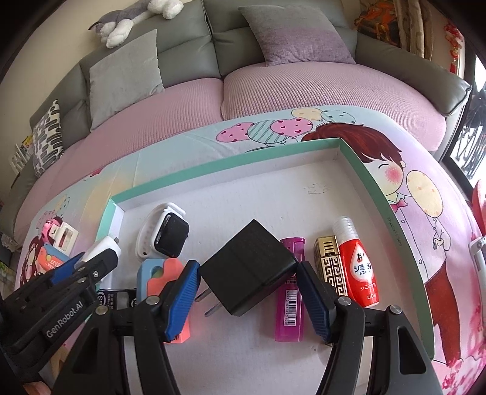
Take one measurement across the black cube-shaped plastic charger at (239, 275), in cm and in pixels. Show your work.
Actual size: about 5.0 cm
Opposite edges: (216, 296), (279, 241)
Apparent size = sqrt((279 - 216)^2 + (296 - 241)^2) = 84 px
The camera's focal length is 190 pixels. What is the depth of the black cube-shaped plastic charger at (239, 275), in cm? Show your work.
Distance = focal length * actual size / apparent size = 190 * 5.0 / 84 = 11.3 cm
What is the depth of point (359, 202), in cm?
15.9
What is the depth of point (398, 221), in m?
0.11
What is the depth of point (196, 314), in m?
0.13
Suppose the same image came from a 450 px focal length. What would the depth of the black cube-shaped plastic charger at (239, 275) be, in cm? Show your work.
Distance = focal length * actual size / apparent size = 450 * 5.0 / 84 = 26.8 cm
